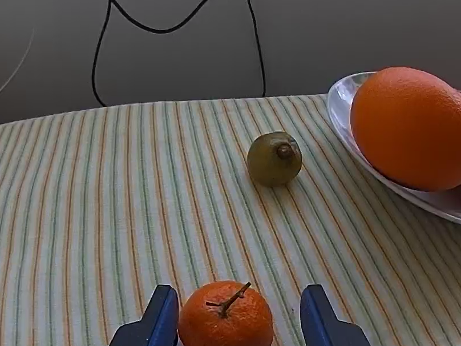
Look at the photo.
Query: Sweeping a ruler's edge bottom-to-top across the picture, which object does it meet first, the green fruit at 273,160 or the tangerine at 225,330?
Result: the tangerine
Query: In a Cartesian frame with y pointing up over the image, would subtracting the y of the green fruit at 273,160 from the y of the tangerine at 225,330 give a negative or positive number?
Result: negative
